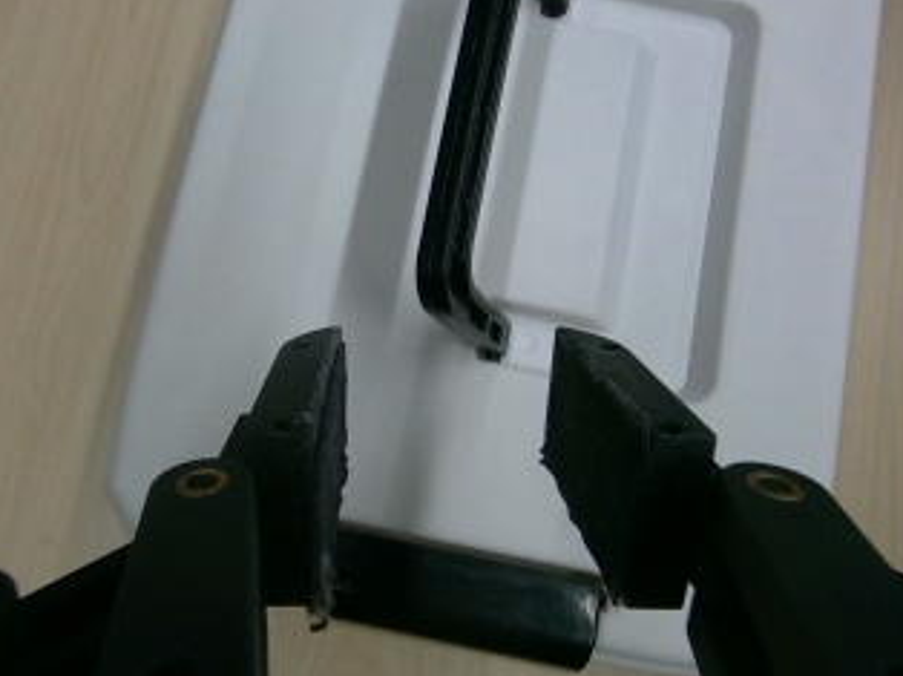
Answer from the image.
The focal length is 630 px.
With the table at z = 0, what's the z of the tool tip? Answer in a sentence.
I'd estimate 7.3 inches.
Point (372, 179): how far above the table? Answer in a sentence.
Its height is 5.7 inches.
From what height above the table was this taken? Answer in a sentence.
It's 11.8 inches up.
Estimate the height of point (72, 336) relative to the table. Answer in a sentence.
It's 0.0 inches up.
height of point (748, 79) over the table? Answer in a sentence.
Its height is 5.6 inches.
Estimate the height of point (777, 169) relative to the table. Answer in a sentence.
It's 5.7 inches up.
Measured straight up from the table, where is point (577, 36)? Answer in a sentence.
Its height is 5.5 inches.
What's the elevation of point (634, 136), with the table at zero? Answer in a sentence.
It's 5.6 inches up.
